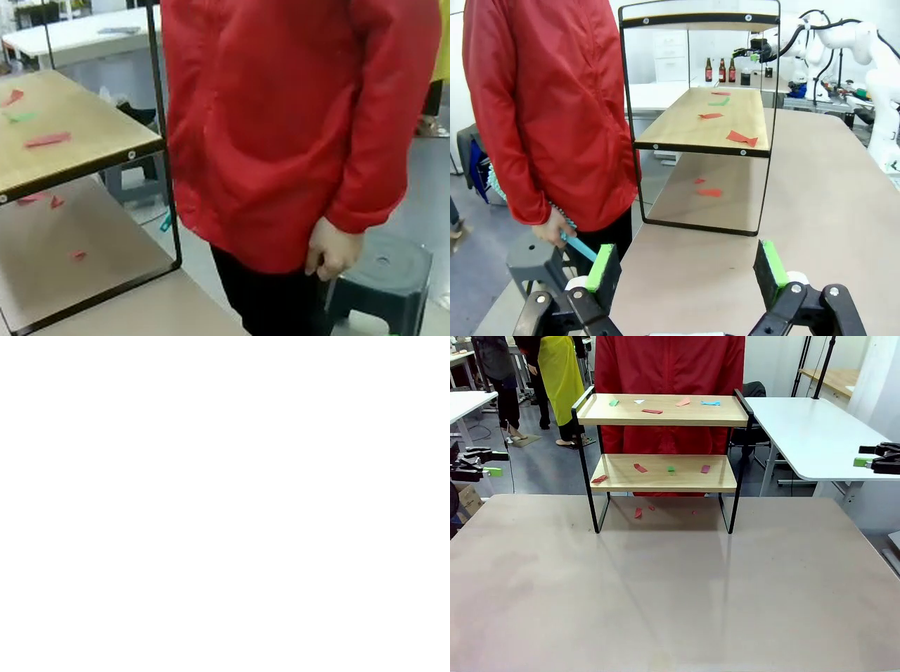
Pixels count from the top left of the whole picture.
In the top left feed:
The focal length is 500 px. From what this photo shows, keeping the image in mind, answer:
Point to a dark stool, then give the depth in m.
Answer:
(376, 284), 1.179 m

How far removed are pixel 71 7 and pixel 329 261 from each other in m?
5.354

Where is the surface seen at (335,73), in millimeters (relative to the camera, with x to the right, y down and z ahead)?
(142, -124, 618)

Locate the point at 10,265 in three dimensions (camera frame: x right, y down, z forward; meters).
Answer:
(-0.272, 0.120, 0.573)

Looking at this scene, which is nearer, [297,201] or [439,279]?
[297,201]

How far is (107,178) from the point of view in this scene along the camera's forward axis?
226.5cm

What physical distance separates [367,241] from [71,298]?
3.326 feet

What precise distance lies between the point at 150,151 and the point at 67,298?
195mm

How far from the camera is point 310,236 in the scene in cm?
71.9

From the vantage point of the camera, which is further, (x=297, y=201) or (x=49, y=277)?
(x=297, y=201)

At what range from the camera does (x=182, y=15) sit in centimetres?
72.4

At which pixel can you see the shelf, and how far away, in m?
[44, 132], 0.519 m

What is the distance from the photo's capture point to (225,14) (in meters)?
0.629

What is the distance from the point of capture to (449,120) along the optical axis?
3292 millimetres

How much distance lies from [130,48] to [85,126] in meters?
1.455

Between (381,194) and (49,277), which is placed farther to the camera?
(381,194)

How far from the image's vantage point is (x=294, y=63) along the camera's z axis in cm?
60.7

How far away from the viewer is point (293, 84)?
0.620 meters

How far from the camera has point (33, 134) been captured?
51.6cm
